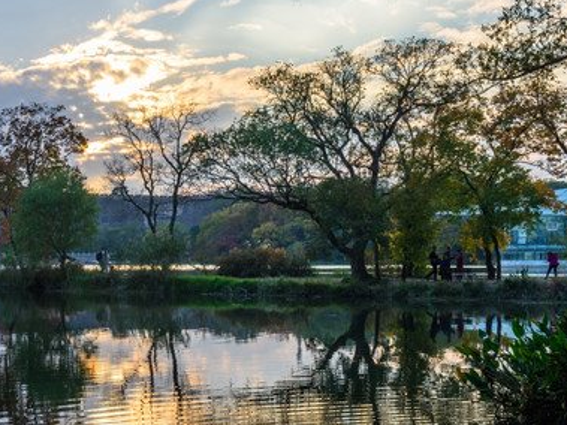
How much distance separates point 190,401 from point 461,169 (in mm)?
25935

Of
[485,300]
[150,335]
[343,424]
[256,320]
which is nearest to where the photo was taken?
[343,424]

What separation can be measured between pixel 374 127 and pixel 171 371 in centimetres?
2268

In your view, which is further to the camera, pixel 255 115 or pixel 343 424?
pixel 255 115

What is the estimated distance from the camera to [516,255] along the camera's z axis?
5707 cm

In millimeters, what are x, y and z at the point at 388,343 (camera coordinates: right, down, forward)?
(2440, 3058, 16326)

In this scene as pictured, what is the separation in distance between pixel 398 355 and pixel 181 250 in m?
23.5

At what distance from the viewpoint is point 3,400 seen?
9.92 metres

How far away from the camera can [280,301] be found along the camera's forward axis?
103 feet

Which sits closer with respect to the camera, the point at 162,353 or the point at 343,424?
the point at 343,424

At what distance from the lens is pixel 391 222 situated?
3249 centimetres

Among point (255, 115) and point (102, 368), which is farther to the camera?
point (255, 115)

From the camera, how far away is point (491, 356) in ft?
26.4

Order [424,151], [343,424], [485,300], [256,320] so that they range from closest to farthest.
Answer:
[343,424], [256,320], [485,300], [424,151]

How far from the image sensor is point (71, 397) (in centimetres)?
1013

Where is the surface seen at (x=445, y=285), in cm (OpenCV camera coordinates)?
(680, 306, 2958)

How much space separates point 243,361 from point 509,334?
7.74 m

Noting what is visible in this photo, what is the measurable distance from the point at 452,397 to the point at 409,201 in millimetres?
21607

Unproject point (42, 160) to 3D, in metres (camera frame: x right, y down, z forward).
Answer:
(-15.92, -3.41, 45.34)

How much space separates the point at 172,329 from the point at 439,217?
19.9 m

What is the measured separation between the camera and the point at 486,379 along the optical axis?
8.33 meters

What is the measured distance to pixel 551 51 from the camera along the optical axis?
10.2m

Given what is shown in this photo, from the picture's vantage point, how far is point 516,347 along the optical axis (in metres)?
7.97
